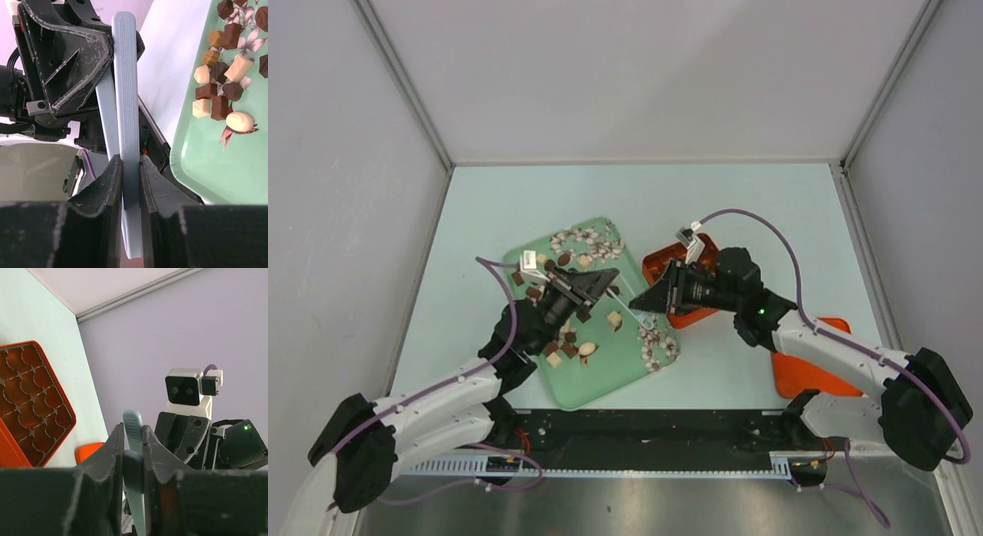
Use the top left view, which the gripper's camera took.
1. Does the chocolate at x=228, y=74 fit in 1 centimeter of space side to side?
No
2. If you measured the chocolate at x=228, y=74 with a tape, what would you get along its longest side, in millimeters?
37 millimeters
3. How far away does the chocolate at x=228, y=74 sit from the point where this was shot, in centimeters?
34.1 centimeters
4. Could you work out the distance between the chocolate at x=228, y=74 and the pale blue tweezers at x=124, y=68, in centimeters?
26.2 centimeters
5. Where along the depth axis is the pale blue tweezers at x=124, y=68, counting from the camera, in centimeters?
12.5 centimeters
